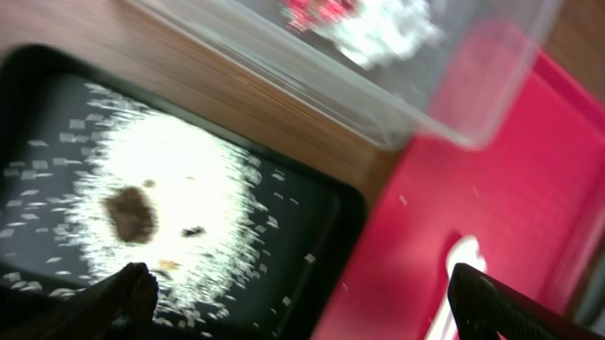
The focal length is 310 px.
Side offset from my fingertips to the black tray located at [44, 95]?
left 18.3 cm

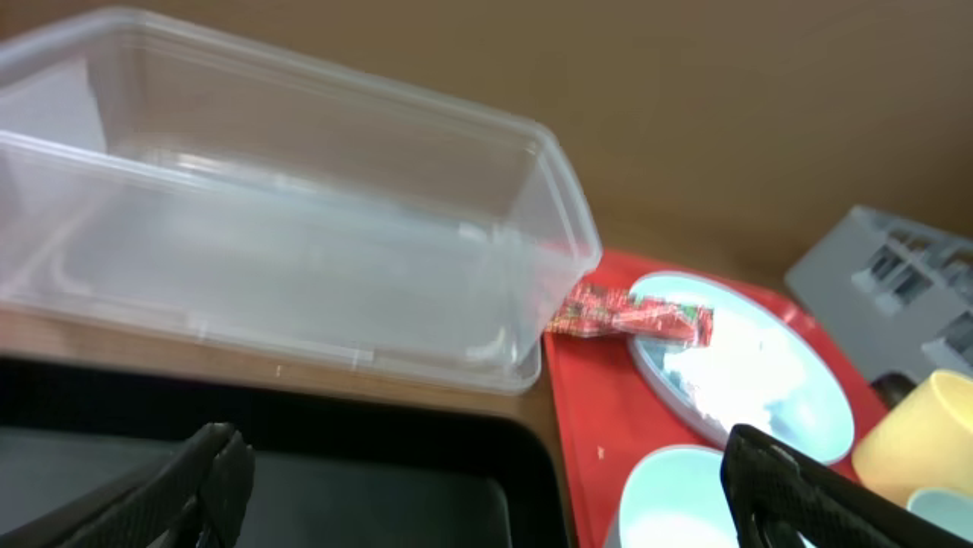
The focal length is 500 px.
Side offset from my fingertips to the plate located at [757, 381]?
right 21.8 cm

